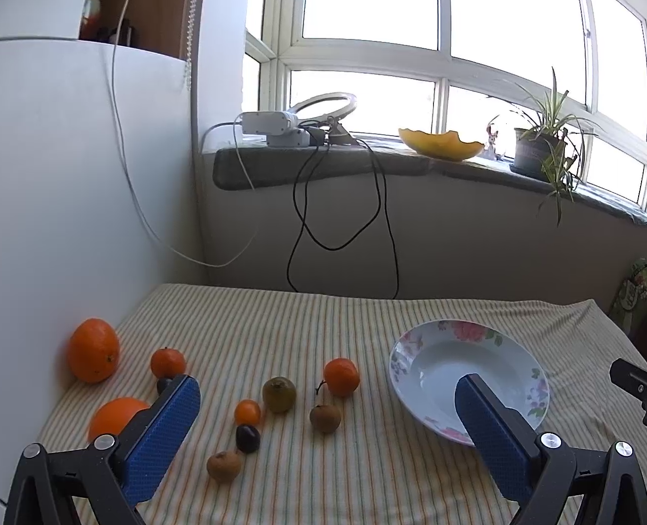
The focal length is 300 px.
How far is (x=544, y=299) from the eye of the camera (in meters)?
0.618

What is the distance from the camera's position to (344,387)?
0.259 m

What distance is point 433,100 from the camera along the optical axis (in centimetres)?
111.9

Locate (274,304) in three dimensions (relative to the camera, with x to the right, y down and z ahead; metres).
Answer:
(-0.067, 0.057, 0.405)

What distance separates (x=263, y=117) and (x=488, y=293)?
1.992ft

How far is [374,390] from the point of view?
10.88 inches

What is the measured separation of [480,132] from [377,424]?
4.327 feet

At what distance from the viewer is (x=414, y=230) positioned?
57.3cm

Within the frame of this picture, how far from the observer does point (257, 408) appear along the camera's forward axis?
9.40 inches

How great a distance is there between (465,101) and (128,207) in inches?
51.59

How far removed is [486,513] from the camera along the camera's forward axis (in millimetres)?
145

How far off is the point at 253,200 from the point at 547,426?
0.574 m

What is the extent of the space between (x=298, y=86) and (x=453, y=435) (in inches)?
51.35

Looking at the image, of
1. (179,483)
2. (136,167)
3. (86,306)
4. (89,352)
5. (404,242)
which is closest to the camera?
(179,483)

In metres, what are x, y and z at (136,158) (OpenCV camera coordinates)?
(-0.271, -0.158, 0.367)

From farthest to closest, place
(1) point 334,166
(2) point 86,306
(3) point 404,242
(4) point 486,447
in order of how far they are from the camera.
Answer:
(3) point 404,242 → (1) point 334,166 → (2) point 86,306 → (4) point 486,447

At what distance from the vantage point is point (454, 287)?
2.034 ft

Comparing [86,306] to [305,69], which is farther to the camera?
[305,69]

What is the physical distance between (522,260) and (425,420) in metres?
0.537

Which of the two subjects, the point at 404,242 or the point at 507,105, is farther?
the point at 507,105

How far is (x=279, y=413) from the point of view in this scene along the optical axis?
248mm

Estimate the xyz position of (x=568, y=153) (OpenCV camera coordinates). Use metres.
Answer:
(0.477, -0.229, 0.427)
